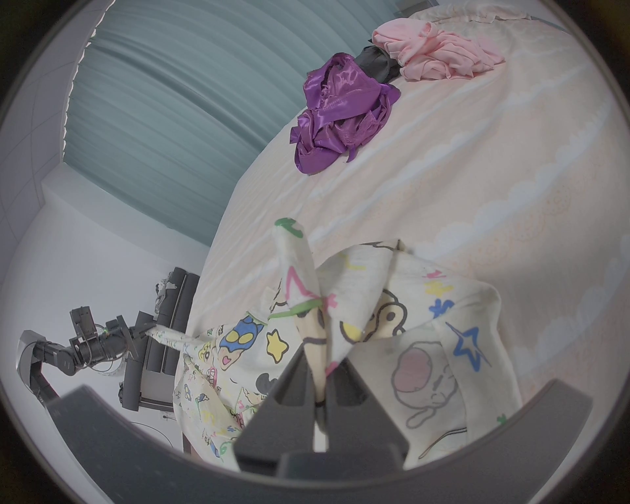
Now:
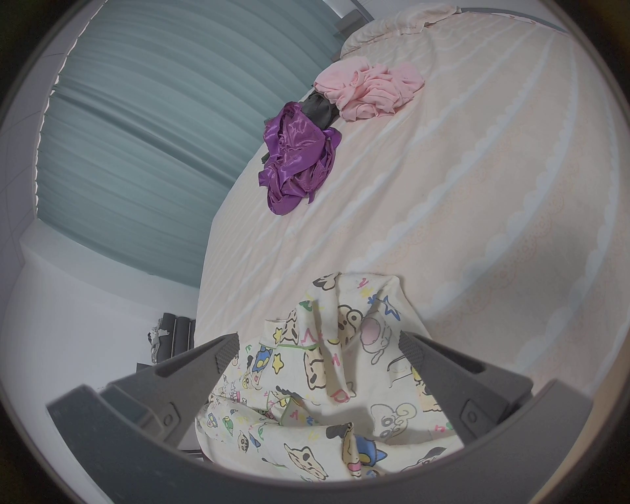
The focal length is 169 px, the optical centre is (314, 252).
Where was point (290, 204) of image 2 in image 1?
[323, 161]
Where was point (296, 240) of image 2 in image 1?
[322, 205]
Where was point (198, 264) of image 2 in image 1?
[217, 226]
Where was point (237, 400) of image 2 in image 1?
[212, 382]
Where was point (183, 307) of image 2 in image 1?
[196, 264]
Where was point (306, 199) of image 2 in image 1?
[345, 157]
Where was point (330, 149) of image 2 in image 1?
[385, 103]
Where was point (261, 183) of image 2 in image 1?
[292, 140]
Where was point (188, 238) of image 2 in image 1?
[212, 198]
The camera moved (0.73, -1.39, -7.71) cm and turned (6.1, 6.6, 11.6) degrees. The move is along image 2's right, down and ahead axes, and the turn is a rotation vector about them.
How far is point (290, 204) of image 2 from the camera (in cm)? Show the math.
Match in image 1: (323, 161)
Lens distortion: too large to triangulate
Depth ≈ 32.4 cm
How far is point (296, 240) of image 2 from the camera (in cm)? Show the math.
Match in image 1: (322, 205)
Lens distortion: small
Corrected for the turn = (322, 205) rotated by (-6.1, -6.6, -11.6) degrees = (295, 225)
Parallax in y = 225 - 240 = -15 px
Pixels from centre = 225 - 252 = -27 px
Depth = (focal length * move down - pixels from centre * move ahead) / parallax = (169 * (-1.39) - (-27) * (-7.71)) / (-15) = (-234.91 - 208.17) / (-15) = -443.08 / (-15) = 29.5 cm
